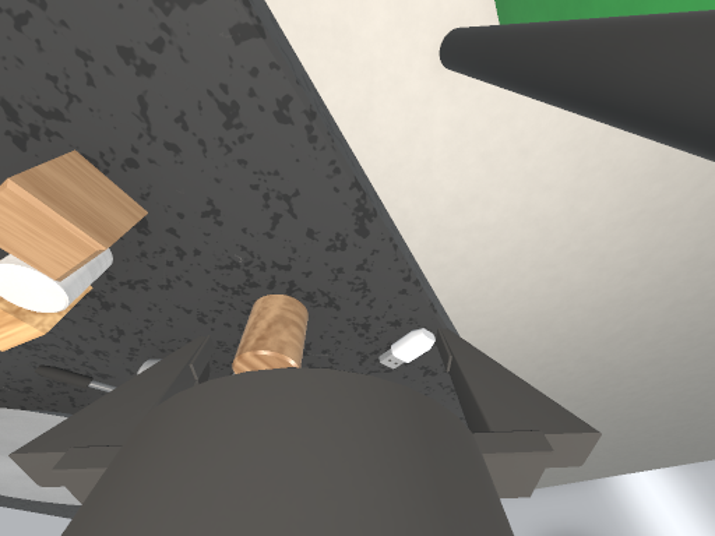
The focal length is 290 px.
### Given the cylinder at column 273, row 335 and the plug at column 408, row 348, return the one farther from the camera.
The plug sits farther back.

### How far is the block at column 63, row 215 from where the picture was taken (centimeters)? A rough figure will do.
It's 9 centimetres away.

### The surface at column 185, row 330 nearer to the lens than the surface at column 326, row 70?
yes

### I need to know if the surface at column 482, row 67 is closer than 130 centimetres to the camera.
yes

